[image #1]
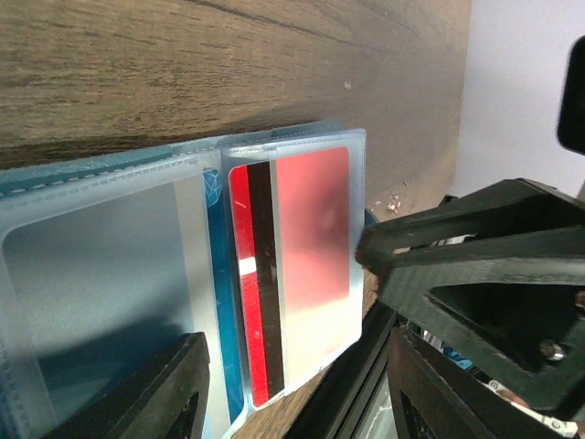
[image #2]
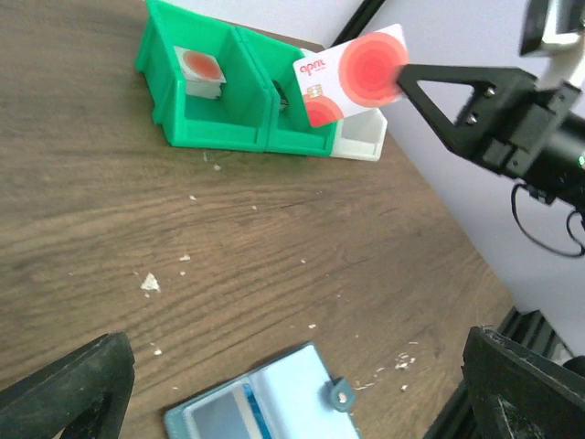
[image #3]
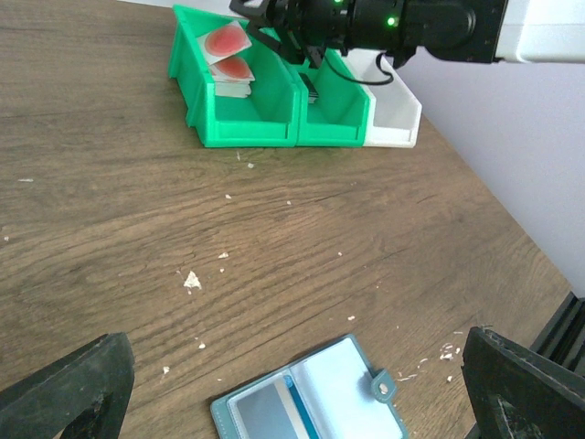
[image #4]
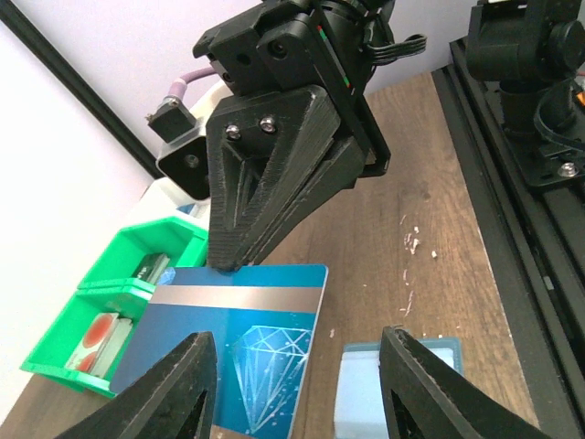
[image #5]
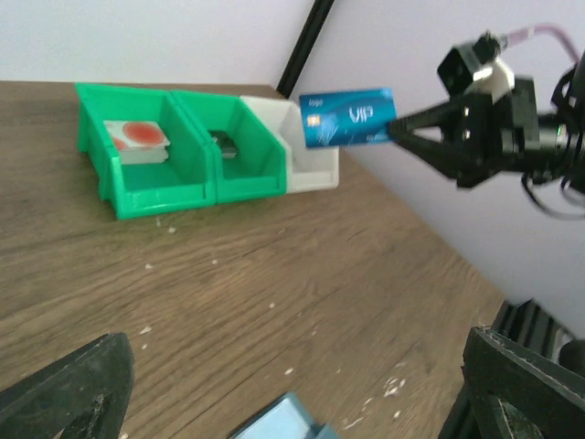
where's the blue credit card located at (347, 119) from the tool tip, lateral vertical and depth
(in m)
right by 0.043; up by 0.023; forward by 0.244
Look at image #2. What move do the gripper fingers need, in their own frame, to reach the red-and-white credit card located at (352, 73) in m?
right by 0.043; up by 0.060; forward by 0.228
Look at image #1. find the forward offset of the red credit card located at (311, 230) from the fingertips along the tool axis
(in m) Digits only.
0.044
